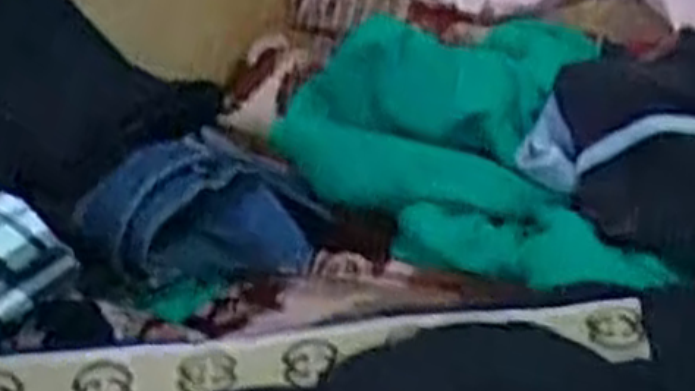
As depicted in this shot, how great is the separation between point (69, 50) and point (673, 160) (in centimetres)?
36.4

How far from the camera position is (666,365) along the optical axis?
539 millimetres

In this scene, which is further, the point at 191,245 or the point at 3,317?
the point at 191,245

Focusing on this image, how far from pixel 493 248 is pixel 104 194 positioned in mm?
225

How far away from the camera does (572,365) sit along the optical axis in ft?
1.781

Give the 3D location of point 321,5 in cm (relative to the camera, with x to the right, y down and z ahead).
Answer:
(-2.2, -16.2, 98.9)

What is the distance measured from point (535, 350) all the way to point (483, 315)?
37 mm

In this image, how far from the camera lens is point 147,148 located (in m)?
0.697

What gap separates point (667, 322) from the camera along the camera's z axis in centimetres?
56.3

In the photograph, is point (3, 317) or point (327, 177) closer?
point (3, 317)

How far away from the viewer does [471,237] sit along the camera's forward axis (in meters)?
0.660

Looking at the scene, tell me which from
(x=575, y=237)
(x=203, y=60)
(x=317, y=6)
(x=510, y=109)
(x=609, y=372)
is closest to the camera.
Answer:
(x=609, y=372)

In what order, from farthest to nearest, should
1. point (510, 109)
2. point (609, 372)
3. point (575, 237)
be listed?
1. point (510, 109)
2. point (575, 237)
3. point (609, 372)

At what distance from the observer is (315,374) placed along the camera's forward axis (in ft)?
1.848

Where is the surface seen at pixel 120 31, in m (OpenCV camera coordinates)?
(-0.210, -0.153, 1.091)

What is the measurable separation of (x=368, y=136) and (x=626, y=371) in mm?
259

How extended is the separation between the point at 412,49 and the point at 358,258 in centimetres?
13.4

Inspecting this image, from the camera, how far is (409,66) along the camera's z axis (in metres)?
0.717

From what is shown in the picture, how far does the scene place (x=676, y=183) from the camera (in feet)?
2.189

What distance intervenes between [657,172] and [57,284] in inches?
13.40

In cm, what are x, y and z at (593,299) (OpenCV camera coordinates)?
(12.2, 5.2, 57.5)

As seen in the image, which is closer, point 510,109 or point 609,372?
point 609,372

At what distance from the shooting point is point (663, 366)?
0.538 meters
